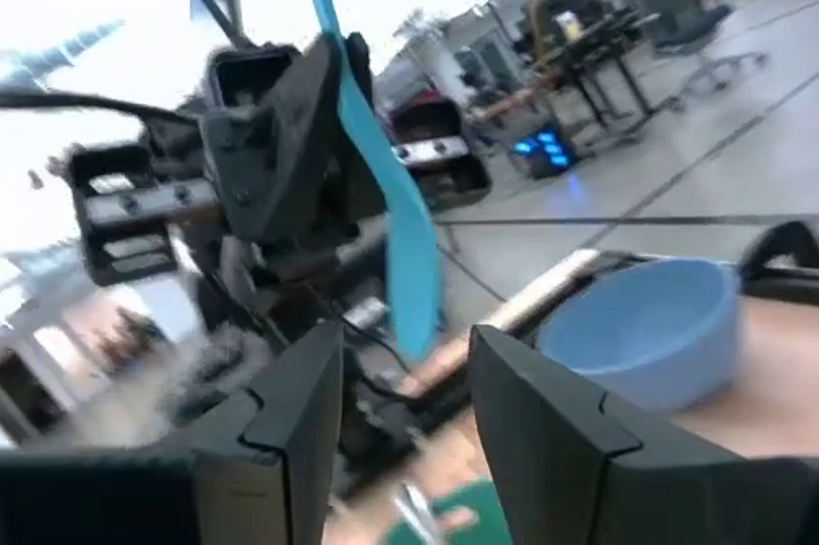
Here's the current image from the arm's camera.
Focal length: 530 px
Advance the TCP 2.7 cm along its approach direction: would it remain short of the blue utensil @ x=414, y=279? yep
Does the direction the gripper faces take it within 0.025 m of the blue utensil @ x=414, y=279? yep
